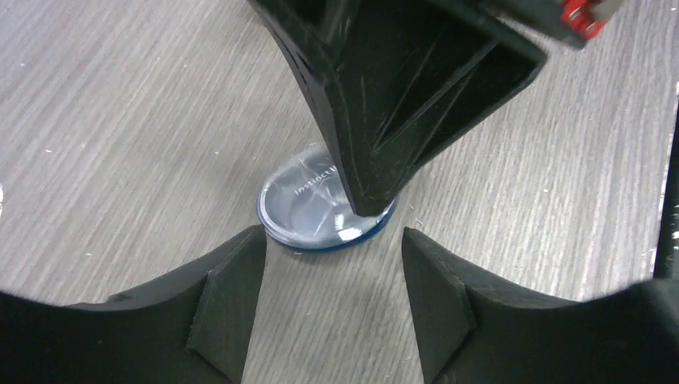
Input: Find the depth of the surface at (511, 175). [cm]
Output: 19.8 cm.
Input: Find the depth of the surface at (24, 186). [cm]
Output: 22.7 cm.
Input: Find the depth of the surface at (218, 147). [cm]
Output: 22.2 cm.
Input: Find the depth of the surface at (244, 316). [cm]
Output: 11.7 cm.
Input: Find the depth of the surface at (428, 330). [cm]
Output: 10.9 cm.
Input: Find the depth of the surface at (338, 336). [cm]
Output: 17.7 cm.
